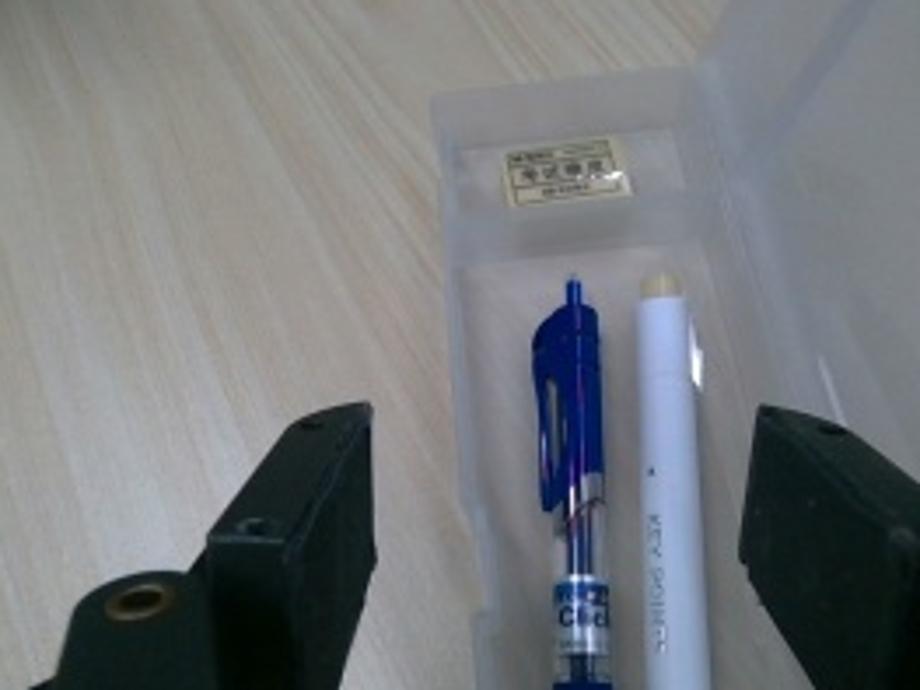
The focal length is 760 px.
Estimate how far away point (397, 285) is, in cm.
20.2
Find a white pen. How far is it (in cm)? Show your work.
Location: (676, 509)
Opposite edges: (646, 549), (702, 547)
Apparent span = √((702 - 646)² + (549 - 547)²) = 56 px
Real span ≈ 1.1 cm
Distance = focal length · real span / apparent span = 760 · 1.1 / 56 = 14.9 cm
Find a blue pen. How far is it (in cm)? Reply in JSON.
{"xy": [575, 492], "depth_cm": 16.3}
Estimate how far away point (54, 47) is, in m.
0.251
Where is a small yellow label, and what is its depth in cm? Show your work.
Location: (561, 173)
Opposite edges: (504, 177), (619, 166)
Apparent span = √((619 - 504)² + (177 - 166)²) = 116 px
Real span ≈ 3.3 cm
Distance = focal length · real span / apparent span = 760 · 3.3 / 116 = 21.6 cm
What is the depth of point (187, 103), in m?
0.236
